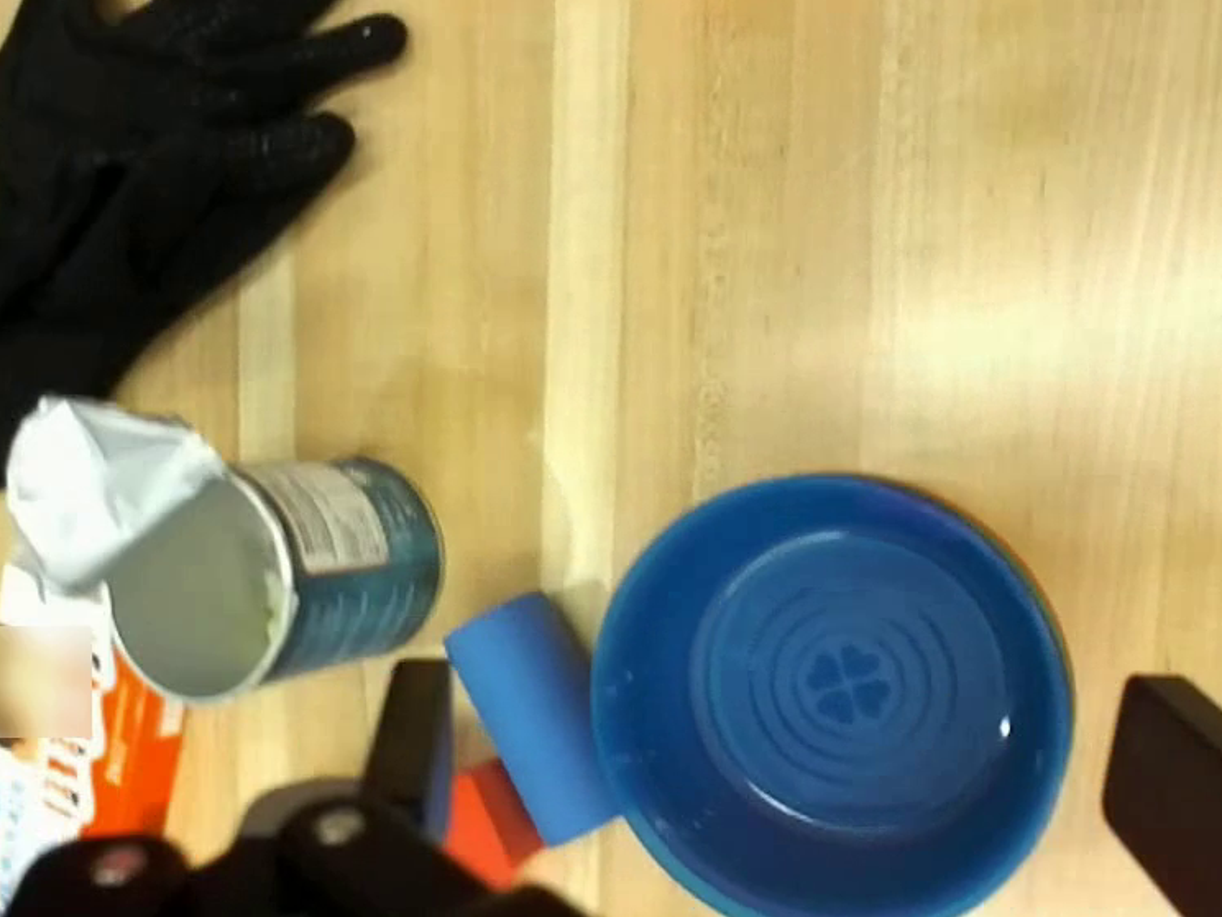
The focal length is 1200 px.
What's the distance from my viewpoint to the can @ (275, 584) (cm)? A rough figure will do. 37cm
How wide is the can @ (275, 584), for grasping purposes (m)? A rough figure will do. 0.06m
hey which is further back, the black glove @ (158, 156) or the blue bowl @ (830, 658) The black glove
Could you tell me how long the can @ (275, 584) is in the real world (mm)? 110mm
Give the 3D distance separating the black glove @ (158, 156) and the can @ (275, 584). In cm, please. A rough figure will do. 16cm
